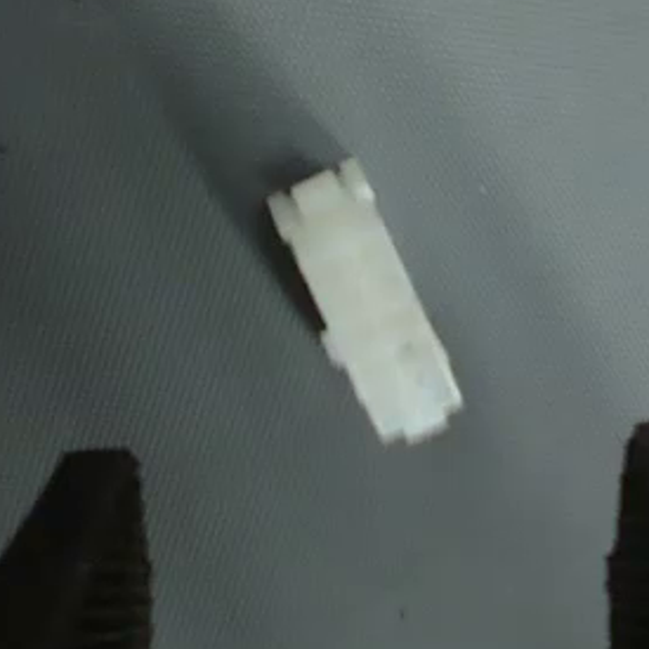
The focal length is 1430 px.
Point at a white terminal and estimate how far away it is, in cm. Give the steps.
Location: (381, 338)
Endpoints: (325, 327), (411, 288)
Span in pixels = sqrt((411 - 325)**2 + (327 - 288)**2) = 94 px
Real span ~ 1.1 cm
Distance = focal length * real span / span in pixels = 1430 * 1.1 / 94 = 16.7 cm
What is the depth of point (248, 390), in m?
0.169
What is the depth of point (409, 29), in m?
0.163
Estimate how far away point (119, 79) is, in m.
0.159
